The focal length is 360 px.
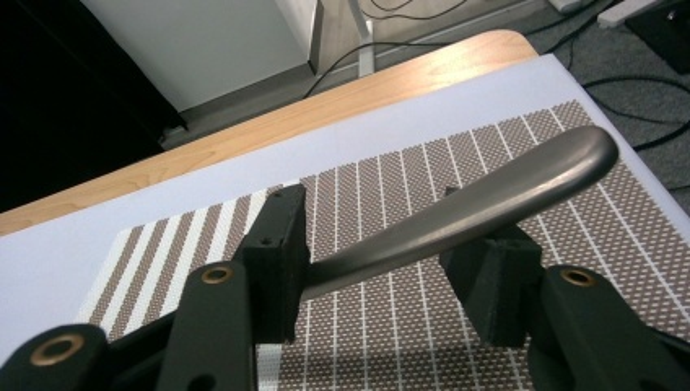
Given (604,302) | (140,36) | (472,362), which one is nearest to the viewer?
(604,302)

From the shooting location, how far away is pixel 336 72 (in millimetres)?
1609

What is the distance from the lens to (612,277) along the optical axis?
0.403ft

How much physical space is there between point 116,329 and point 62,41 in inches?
50.13

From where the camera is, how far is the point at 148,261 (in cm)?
22.7

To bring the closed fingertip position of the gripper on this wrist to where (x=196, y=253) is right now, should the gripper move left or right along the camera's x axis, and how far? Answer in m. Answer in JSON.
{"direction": "left", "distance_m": 0.099}

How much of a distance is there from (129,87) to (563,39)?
1801mm

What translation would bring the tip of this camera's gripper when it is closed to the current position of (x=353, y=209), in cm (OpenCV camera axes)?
(-0.4, 0.1, 7.5)

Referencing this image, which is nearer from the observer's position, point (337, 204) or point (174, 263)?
point (337, 204)

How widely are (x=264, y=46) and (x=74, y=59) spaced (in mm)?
738

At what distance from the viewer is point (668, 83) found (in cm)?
92.2

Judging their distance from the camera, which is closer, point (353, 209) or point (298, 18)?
point (353, 209)

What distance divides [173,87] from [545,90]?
1.89 metres

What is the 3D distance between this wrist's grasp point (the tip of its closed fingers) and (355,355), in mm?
62

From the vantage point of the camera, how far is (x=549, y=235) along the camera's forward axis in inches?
5.54

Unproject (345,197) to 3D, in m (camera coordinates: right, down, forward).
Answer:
(0.001, 0.002, 0.195)

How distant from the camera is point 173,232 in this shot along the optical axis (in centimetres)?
23.6

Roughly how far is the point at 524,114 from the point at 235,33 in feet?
5.35

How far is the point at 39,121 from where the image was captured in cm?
123.9

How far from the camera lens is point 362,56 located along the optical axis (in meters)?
1.55

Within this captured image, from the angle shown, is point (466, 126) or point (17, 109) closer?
point (466, 126)

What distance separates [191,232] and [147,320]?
57 millimetres

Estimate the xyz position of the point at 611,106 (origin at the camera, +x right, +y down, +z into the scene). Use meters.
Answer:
(0.718, -0.238, 0.945)

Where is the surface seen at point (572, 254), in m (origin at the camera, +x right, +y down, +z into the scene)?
(0.086, 0.023, 0.133)

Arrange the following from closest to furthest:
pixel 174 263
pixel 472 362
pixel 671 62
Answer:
pixel 472 362
pixel 174 263
pixel 671 62

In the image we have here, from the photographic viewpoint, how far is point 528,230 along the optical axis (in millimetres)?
145

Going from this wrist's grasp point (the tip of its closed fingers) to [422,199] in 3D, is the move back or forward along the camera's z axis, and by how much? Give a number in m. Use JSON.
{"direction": "forward", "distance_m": 0.062}
